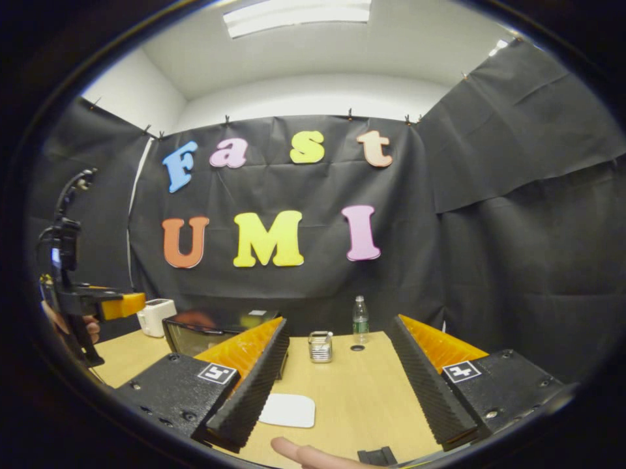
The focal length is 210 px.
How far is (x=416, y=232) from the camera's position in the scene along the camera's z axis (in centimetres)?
101.5

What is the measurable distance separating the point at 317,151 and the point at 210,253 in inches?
35.01

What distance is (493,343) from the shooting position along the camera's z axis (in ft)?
1.61

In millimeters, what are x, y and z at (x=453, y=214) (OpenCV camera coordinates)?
(695, -119, 873)

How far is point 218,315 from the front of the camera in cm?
59.2

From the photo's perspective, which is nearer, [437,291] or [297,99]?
[437,291]

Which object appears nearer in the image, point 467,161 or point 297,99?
point 467,161

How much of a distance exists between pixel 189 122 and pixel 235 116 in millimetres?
578

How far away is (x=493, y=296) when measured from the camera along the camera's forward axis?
0.57 meters

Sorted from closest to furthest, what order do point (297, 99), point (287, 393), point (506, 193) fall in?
point (287, 393), point (506, 193), point (297, 99)

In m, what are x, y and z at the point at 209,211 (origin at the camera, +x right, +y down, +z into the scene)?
(-0.584, -0.148, 1.073)

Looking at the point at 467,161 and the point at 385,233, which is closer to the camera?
the point at 467,161

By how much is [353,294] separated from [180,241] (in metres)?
1.00

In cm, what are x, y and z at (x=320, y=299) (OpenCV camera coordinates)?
(3.1, 36.3, 98.0)

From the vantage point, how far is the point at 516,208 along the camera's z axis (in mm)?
487

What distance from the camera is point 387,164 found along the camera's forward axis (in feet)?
3.67

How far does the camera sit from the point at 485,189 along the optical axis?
25.41 inches

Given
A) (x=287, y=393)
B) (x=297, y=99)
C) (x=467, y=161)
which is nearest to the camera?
(x=287, y=393)

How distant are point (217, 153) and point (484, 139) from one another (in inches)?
58.35

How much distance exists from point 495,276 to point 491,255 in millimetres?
100

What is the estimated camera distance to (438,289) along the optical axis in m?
0.93

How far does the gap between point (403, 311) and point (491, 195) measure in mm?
767

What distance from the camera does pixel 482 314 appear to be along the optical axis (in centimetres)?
61.5
